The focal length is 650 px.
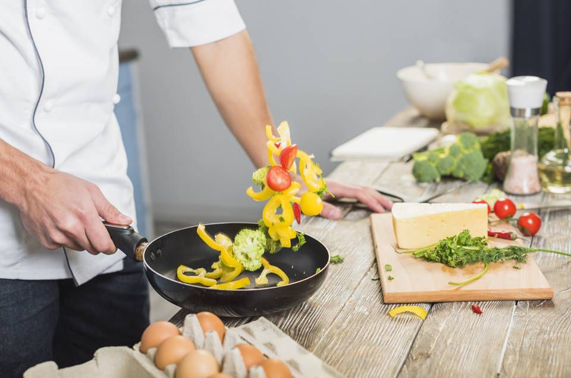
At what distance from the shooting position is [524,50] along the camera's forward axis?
3002 mm

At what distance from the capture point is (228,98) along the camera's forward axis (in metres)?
1.45

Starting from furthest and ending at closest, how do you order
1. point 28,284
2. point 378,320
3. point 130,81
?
point 130,81 > point 28,284 > point 378,320

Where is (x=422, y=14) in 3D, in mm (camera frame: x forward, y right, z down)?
(3252, 690, -879)

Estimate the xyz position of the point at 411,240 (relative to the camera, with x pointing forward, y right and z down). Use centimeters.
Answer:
(118, 23, 9)

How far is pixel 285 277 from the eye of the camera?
1047 mm

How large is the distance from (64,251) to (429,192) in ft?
2.89

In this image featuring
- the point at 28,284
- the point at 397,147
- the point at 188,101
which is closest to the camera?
the point at 28,284

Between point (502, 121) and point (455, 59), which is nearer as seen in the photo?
point (502, 121)

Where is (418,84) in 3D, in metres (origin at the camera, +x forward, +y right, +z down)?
(2.23, 0.46, -0.36)

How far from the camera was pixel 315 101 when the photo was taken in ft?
12.0

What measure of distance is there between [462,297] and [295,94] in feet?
9.00

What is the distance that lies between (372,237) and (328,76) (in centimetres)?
236

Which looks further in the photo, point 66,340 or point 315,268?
point 66,340

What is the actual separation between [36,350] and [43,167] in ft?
1.27

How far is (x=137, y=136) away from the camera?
3.23 meters

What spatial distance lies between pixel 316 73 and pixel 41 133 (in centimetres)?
259

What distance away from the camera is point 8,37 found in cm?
109

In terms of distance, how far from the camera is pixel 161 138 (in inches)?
159

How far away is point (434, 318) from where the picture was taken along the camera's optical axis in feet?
3.23

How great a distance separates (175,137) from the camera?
4000 millimetres

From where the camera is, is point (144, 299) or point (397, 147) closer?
point (144, 299)

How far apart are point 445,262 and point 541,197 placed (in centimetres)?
56
